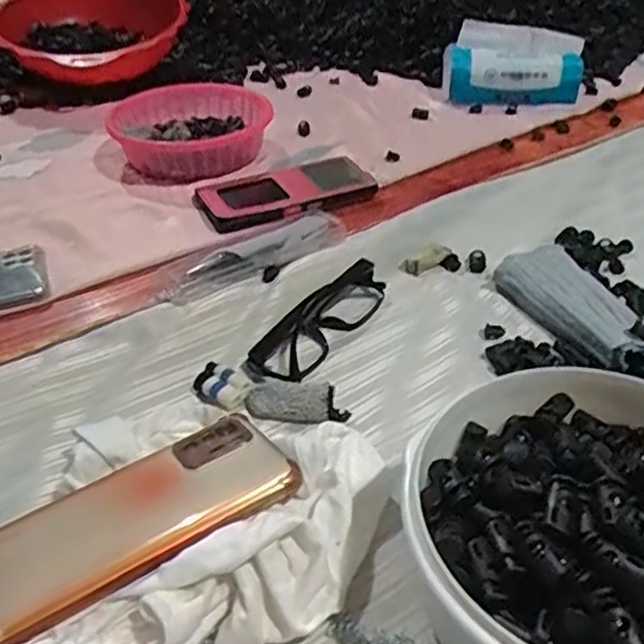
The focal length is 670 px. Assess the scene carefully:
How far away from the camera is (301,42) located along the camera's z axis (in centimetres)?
119.5

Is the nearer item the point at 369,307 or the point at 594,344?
the point at 594,344

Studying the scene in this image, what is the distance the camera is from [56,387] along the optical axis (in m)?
0.457

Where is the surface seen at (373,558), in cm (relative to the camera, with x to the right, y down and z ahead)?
(2.7, 12.1, 34.4)

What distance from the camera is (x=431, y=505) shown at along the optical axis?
29.6 centimetres

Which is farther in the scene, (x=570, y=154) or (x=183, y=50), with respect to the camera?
(x=183, y=50)

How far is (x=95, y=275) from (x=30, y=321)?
67 millimetres

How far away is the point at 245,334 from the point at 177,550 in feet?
0.657

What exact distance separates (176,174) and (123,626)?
55.9 cm

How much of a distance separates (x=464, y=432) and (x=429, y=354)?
13.8 cm

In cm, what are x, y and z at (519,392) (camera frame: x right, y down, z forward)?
(10.0, 3.6, 34.1)

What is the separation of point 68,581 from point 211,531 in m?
0.066

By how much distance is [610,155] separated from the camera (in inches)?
28.84

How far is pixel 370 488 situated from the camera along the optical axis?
1.171 ft

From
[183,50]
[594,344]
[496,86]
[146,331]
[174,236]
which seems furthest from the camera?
[183,50]

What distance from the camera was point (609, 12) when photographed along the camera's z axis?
1065mm

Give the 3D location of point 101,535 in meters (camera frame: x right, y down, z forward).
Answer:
(-0.106, 0.103, 0.323)

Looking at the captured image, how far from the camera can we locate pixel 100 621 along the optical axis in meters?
0.296

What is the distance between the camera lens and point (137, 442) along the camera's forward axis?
0.383m

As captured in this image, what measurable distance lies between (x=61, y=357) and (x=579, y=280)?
381 mm

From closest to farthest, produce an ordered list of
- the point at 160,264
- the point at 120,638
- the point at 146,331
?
the point at 120,638
the point at 146,331
the point at 160,264

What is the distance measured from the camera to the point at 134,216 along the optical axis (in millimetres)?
684

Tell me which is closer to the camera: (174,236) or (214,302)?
(214,302)
